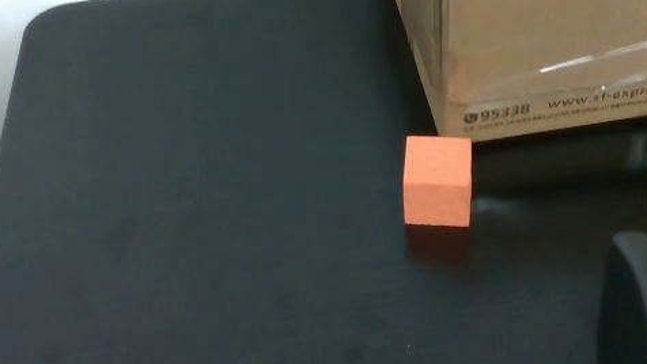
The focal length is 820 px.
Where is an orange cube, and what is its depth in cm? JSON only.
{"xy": [438, 162], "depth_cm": 45.5}
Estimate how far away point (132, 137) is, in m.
0.542
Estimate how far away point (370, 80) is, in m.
0.565
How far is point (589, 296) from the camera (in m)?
0.427
